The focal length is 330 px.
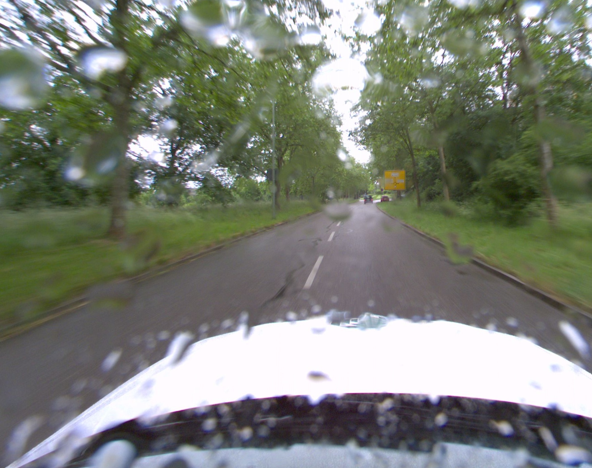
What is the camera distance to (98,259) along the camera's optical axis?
8155 millimetres

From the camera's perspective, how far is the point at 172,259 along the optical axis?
883 centimetres

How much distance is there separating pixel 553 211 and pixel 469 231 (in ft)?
10.4

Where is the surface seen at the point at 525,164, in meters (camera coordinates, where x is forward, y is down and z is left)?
(10.57, -2.47, -8.49)

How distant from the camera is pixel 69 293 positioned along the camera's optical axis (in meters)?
6.00

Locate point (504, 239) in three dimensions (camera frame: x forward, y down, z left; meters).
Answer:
(8.28, 0.19, -5.82)

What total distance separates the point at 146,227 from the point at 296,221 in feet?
35.4

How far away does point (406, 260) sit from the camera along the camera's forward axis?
25.0 ft

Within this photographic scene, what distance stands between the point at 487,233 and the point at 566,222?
267cm

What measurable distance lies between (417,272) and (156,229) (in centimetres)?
1086

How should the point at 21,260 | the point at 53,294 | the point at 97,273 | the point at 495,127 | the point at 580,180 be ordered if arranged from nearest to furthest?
the point at 53,294, the point at 97,273, the point at 21,260, the point at 580,180, the point at 495,127

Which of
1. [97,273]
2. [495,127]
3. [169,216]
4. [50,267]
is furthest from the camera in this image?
[495,127]

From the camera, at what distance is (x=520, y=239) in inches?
304

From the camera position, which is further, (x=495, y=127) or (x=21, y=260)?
(x=495, y=127)

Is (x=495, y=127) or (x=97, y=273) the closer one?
(x=97, y=273)

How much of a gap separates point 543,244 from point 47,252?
461 inches

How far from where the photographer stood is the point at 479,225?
1201 centimetres

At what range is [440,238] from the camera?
10235 mm

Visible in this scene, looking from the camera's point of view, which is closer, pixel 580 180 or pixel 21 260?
pixel 21 260

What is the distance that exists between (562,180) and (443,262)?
7.31 metres

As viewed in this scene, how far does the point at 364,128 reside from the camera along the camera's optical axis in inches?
1126

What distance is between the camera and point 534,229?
321 inches

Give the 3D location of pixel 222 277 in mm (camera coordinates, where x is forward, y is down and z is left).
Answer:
(6991, 820, 1370)
